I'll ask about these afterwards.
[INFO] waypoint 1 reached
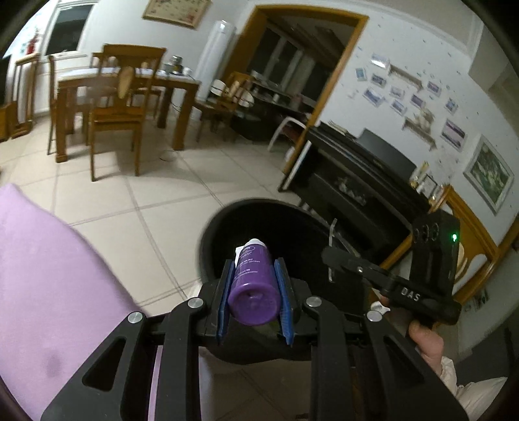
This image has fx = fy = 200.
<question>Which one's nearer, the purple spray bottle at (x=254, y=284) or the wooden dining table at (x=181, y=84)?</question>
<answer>purple spray bottle</answer>
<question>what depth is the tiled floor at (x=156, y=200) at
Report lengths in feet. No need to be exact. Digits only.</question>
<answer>4</answer>
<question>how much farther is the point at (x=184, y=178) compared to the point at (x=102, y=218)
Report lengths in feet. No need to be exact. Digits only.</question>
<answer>2</answer>
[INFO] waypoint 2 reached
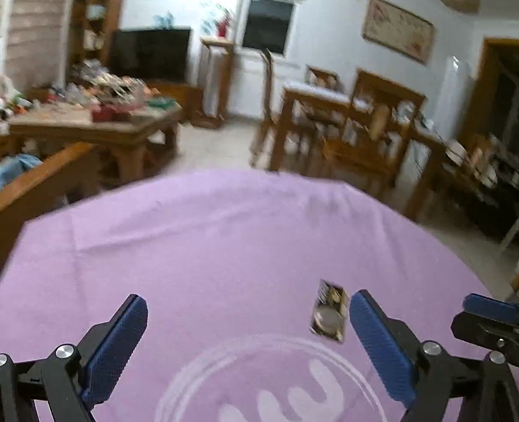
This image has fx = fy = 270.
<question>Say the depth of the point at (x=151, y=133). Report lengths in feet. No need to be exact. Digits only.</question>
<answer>6</answer>
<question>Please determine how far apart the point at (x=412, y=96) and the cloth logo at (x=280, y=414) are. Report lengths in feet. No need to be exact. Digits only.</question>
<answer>5</answer>
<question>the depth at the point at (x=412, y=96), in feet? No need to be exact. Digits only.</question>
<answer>4</answer>
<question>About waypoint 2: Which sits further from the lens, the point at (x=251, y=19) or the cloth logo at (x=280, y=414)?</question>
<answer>point at (x=251, y=19)</answer>
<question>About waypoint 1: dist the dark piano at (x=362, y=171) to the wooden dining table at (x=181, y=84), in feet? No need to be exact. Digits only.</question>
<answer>6</answer>
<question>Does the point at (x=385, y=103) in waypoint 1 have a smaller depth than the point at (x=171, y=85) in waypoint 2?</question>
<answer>yes</answer>
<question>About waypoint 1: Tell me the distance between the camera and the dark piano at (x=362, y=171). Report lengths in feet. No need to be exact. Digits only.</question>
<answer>4</answer>
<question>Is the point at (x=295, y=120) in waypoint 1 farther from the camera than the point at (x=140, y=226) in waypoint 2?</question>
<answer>yes</answer>
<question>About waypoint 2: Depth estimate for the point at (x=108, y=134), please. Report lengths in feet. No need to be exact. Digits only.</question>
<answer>5</answer>
